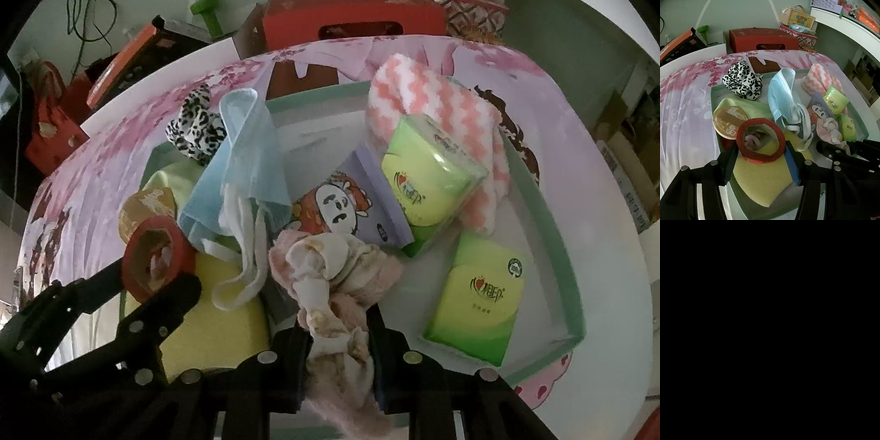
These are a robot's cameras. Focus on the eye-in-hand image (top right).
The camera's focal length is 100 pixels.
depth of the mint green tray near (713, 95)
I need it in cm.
Roughly 17.1 cm
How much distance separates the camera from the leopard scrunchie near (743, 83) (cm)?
Roughly 16.3 cm
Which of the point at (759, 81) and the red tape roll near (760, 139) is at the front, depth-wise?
The red tape roll near (760, 139)
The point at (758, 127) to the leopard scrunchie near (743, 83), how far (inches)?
Roughly 3.2 in
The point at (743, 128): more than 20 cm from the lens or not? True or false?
False
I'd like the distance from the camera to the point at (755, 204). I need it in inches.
Roughly 3.8 in
